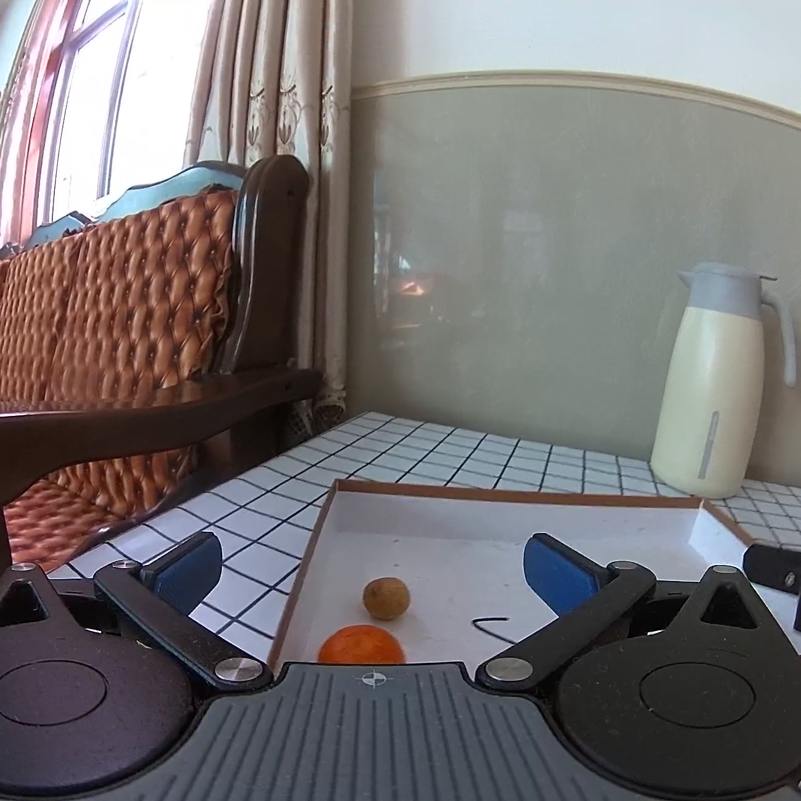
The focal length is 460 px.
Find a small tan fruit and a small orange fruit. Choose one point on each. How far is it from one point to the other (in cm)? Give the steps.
Small tan fruit: at (386, 596), depth ≈ 25.7 cm
Small orange fruit: at (362, 643), depth ≈ 20.1 cm
Gap in the image plane ≈ 1.3 cm
Depth gap = 25.7 − 20.1 = 5.6 cm
Distance = √(gap in the image plane² + depth gap²) = √(1.3² + 5.6²) = 5.7 cm
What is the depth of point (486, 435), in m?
0.636
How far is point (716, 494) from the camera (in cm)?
43.0
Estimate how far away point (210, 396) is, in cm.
49.3
